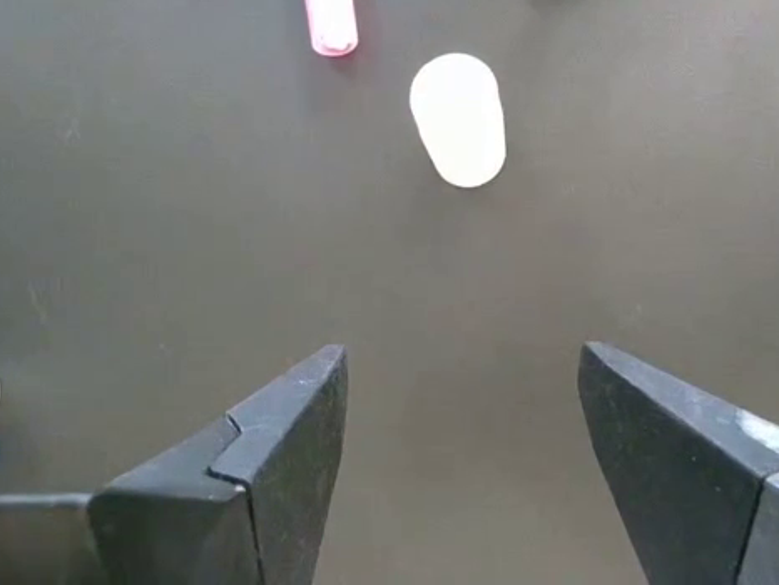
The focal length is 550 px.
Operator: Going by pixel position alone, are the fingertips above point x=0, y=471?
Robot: Yes.
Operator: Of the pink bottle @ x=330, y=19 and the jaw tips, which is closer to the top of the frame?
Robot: The pink bottle @ x=330, y=19 is nearer the top of the frame than the jaw tips.
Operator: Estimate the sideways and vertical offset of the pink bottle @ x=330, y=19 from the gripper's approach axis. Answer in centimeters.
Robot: To center the pink bottle @ x=330, y=19 on the tool axis, the gripper moves 5.7 cm to the left and 8.4 cm up.
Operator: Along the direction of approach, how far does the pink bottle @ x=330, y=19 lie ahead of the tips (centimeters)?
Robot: About 18.9 cm, forward only.
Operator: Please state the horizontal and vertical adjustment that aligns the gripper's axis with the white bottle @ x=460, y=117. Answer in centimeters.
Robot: You'd move 0.1 cm to the right and 4.3 cm up.
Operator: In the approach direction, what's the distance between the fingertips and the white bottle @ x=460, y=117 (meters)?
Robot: Roughly 0.106 m ahead of the tips.
